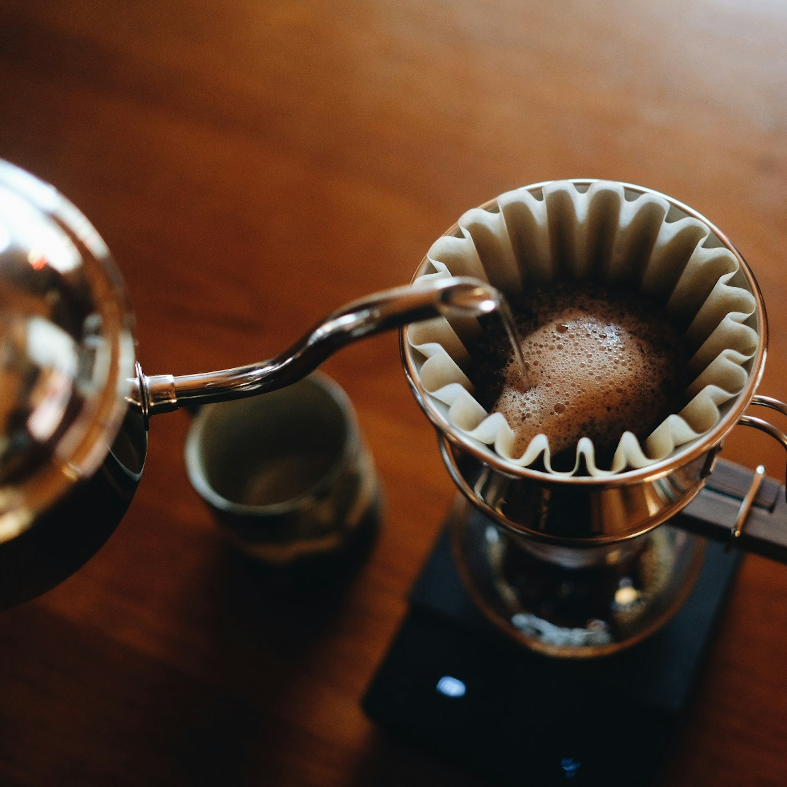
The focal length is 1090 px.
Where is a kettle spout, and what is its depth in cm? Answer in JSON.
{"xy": [323, 343], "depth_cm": 32.1}
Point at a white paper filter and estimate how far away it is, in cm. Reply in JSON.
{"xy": [611, 259], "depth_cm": 37.7}
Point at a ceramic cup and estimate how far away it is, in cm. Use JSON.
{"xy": [286, 471], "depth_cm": 49.1}
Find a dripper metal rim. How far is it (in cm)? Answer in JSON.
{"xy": [633, 472], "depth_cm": 30.7}
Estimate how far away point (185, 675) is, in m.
0.477
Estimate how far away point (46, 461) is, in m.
0.279
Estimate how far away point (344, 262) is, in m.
0.558
